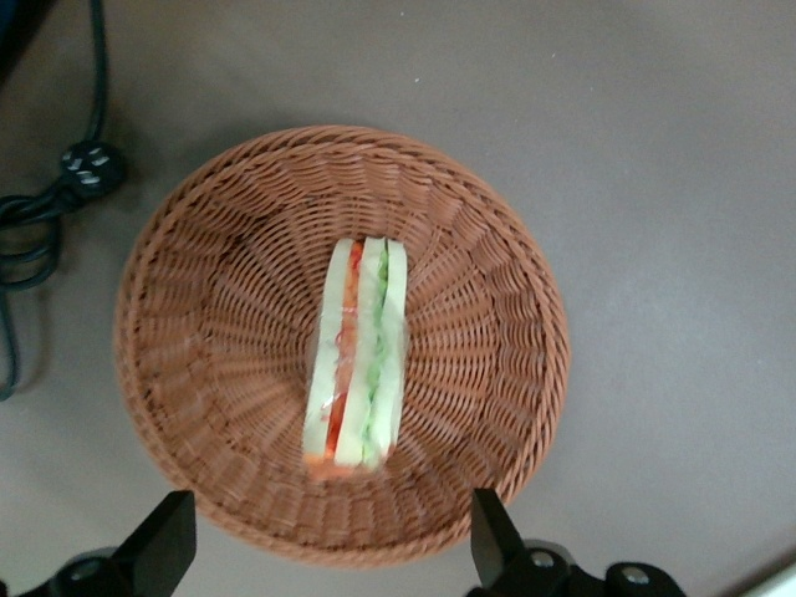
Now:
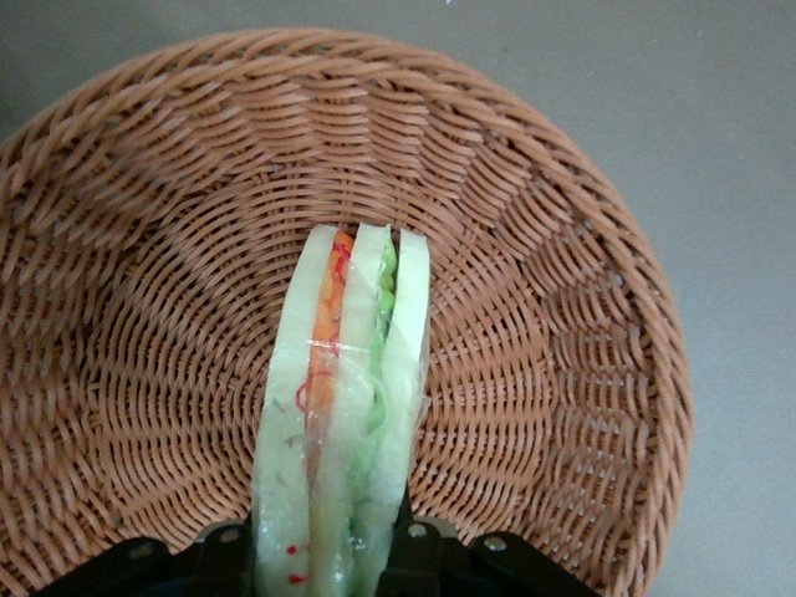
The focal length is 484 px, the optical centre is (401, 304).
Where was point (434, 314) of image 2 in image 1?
[413, 288]
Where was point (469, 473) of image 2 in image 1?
[441, 389]
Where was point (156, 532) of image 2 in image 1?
[248, 429]
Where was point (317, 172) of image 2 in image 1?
[336, 201]
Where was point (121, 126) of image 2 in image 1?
[222, 187]
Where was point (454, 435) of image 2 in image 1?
[430, 364]
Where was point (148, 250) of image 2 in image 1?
[236, 254]
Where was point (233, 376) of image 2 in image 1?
[291, 329]
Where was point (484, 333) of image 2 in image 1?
[446, 299]
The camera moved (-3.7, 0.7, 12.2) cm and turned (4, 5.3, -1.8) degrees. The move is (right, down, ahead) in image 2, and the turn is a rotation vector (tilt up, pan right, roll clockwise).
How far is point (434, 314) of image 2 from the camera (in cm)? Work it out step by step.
Match in image 1: (413, 288)
Lens distortion: small
With the camera's turn undone = (413, 288) rotated by (-4, -5.3, 1.8) degrees = (368, 322)
Disparity in x = 368 - 434 = -66 px
Pixels from centre = 368 - 401 = -33 px
Depth = (focal length * move right - pixels from centre * move ahead) / disparity = (484 * (-3.7) - (-33) * 12.2) / (-66) = (-1790.8 - (-402.6)) / (-66) = -1388.2 / (-66) = 21.0 cm
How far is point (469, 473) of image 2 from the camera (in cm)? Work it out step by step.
Match in image 1: (441, 389)
Lens distortion: small
With the camera's turn undone = (441, 389) rotated by (-4, -5.3, 1.8) degrees = (393, 425)
Disparity in x = 393 - 469 = -76 px
Pixels from centre = 393 - 401 = -8 px
Depth = (focal length * move right - pixels from centre * move ahead) / disparity = (484 * (-3.7) - (-8) * 12.2) / (-76) = (-1790.8 - (-97.6)) / (-76) = -1693.2 / (-76) = 22.3 cm
